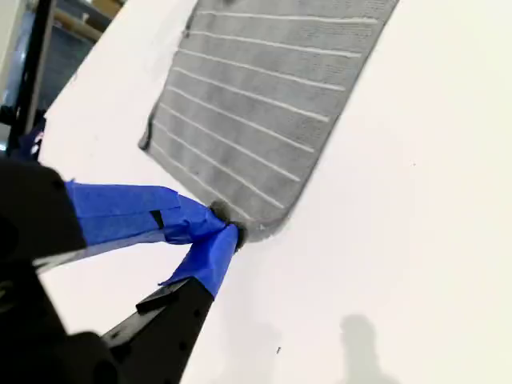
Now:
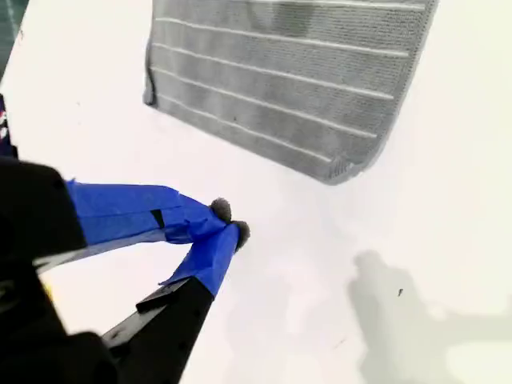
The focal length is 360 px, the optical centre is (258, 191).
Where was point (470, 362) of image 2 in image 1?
out of view
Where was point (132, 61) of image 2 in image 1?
[142, 113]
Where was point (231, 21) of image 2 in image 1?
[213, 99]
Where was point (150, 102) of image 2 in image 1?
[142, 147]
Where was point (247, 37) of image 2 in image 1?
[220, 113]
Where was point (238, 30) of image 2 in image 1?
[216, 107]
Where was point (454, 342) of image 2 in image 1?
out of view
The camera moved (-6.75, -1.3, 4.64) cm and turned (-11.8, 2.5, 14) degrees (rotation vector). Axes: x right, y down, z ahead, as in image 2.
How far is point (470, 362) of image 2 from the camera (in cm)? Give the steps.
In image 1: out of view, so can't triangulate
Depth by eye ≈ 19.2 cm
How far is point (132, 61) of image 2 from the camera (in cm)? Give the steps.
In image 1: (142, 113)
Lens distortion: small
Without the rotation = (142, 113) rotated by (11.8, -2.5, -14) degrees = (91, 65)
Disparity in x = 91 − 132 = -41 px
Pixels from centre = 91 − 258 = -167 px
Depth = (focal length × move right − pixels from centre × move ahead) ÷ disparity = (360 × (-6.75) − (-167) × 4.64) ÷ (-41) = (-2430 − (-774.88)) ÷ (-41) = -1655.12 ÷ (-41) = 40.4 cm
